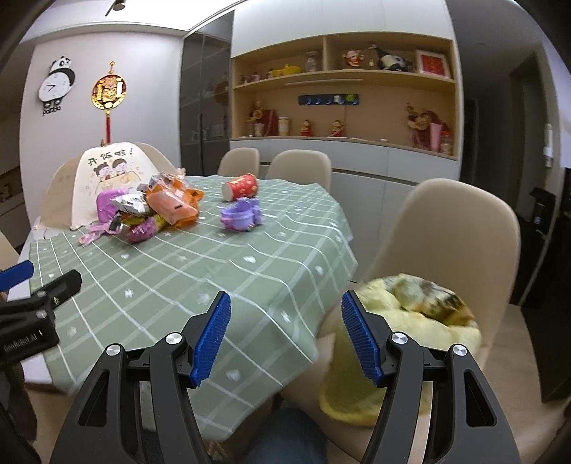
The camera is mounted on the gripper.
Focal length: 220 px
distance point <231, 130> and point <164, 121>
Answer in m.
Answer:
~0.913 meters
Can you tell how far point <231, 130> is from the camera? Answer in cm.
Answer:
~165.2 centimeters
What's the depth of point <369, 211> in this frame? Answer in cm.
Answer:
~127.9 centimeters
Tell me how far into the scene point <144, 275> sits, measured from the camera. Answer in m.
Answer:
~0.260 meters
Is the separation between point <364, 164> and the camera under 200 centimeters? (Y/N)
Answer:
Y
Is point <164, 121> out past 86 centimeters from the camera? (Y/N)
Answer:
Y
